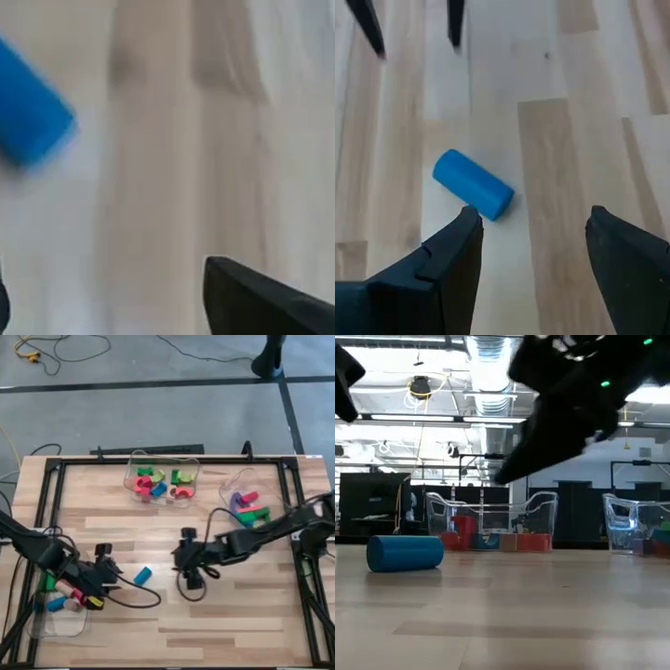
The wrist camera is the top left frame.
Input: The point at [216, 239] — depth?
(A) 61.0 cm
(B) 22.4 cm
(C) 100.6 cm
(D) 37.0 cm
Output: (B) 22.4 cm
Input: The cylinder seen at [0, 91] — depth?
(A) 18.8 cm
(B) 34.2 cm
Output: (A) 18.8 cm
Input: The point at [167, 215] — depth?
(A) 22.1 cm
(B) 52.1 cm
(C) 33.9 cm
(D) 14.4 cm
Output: (A) 22.1 cm
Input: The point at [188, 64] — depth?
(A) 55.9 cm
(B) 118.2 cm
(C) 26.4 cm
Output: (C) 26.4 cm
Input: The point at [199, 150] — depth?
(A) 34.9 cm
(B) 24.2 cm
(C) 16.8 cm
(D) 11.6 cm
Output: (B) 24.2 cm
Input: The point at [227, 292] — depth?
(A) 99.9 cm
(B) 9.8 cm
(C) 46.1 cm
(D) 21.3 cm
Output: (B) 9.8 cm
